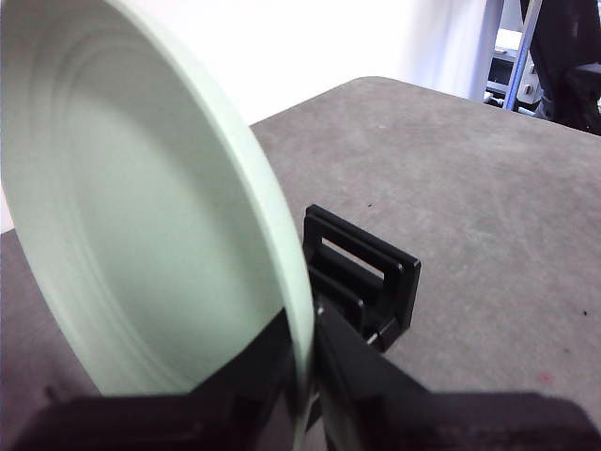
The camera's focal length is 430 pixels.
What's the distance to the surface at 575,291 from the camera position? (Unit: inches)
16.1 inches
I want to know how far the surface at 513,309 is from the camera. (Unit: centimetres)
39.5 centimetres
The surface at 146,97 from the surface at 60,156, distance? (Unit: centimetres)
7.1 centimetres
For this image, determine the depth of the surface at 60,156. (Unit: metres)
0.186 metres
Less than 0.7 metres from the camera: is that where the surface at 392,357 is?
Yes
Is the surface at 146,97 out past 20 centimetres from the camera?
No
